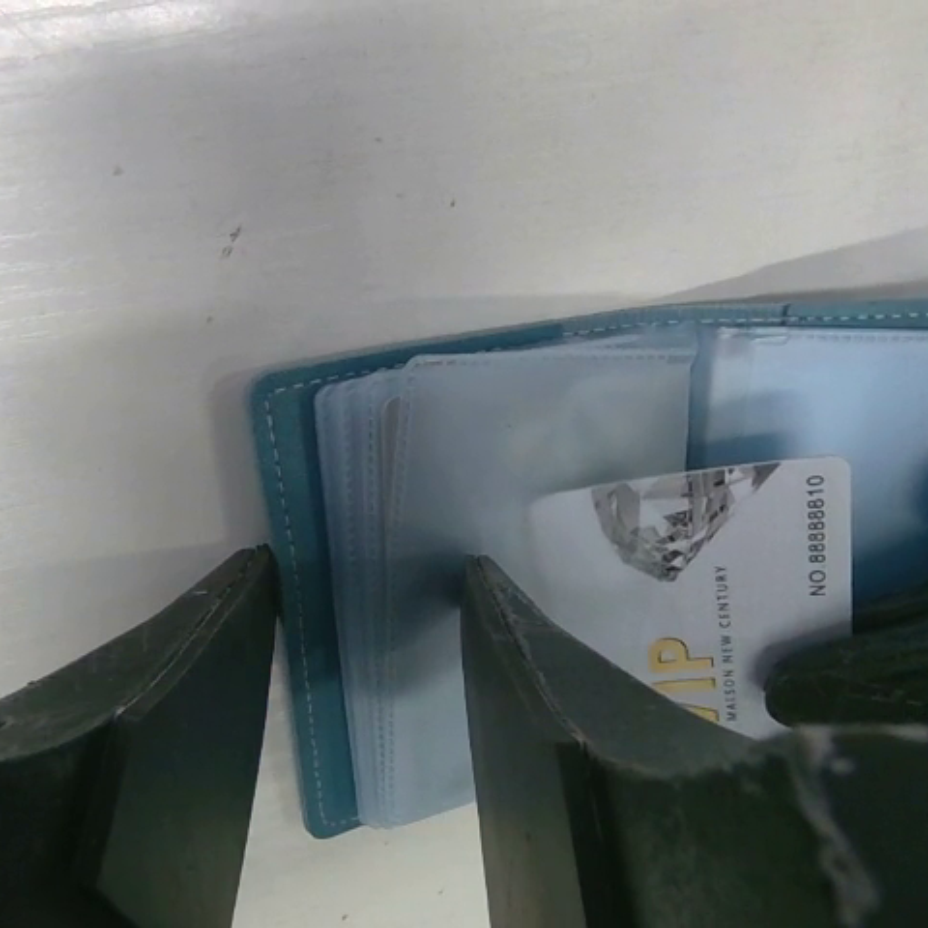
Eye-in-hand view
1. How much further along its pointing direction must the tool tip go to reach the level of the silvery credit card at [706, 561] (mm)?
approximately 5 mm
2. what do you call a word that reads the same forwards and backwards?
a palindrome
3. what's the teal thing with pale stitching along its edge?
a wallet or card holder with clear sleeves
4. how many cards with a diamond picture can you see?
there is just one.
5. What direction, left or right, puts the gripper in line with the silvery credit card at [706, 561]?
right
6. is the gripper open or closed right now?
it's open
